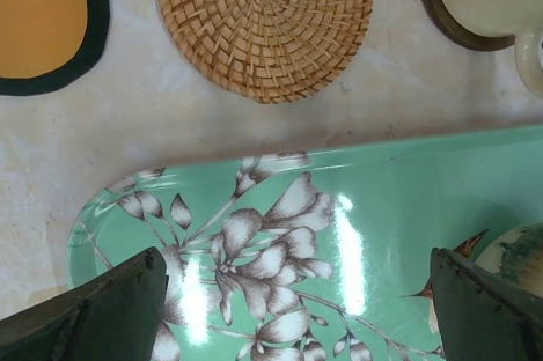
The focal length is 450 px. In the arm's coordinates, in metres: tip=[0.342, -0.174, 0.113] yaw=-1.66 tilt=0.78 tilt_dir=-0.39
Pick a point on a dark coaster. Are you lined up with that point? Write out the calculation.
Dark coaster: at (431, 0)
Spot straight below the gripper: (250, 217)
Gap right in the image ≈ 0.099 m
Gap up in the image ≈ 0.115 m
Image right, in the arm's axes = (cos(yaw), sin(yaw)) = (cos(-1.66), sin(-1.66)) = (-0.089, -0.996)
Image up, in the arm's axes = (-sin(yaw), cos(yaw)) = (0.996, -0.089)
Move = gap right · image right + gap up · image up = 0.099 · (-0.089, -0.996) + 0.115 · (0.996, -0.089) = (0.106, -0.109) m
New position = tip + move = (0.342, -0.174) + (0.106, -0.109) = (0.448, -0.283) m
Length of the move = √(0.106² + (-0.109)²) = 0.152 m
Lined up (within 0.02 m)? 0.152 ≥ 0.02, so no
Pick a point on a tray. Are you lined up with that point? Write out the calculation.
Tray: at (382, 191)
Spot straight below the gripper: (250, 217)
Gap right in the image ≈ 0.075 m
Gap up in the image ≈ 0.012 m
Image right, in the arm's axes = (cos(yaw), sin(yaw)) = (cos(-1.66), sin(-1.66)) = (-0.089, -0.996)
Image up, in the arm's axes = (-sin(yaw), cos(yaw)) = (0.996, -0.089)
Move = gap right · image right + gap up · image up = 0.075 · (-0.089, -0.996) + 0.012 · (0.996, -0.089) = (0.005, -0.076) m
New position = tip + move = (0.342, -0.174) + (0.005, -0.076) = (0.347, -0.250) m
Length of the move = √(0.005² + (-0.076)²) = 0.076 m
Lined up (within 0.02 m)? 0.076 ≥ 0.02, so no
